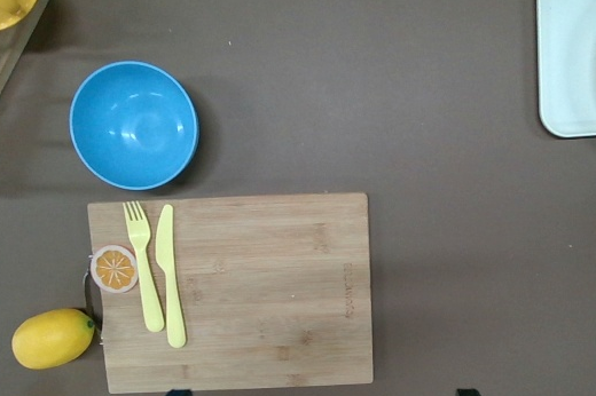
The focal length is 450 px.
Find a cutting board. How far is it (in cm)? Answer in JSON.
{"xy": [274, 267], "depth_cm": 53.3}
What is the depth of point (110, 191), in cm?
53.0
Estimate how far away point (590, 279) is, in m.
0.56
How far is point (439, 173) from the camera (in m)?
0.54
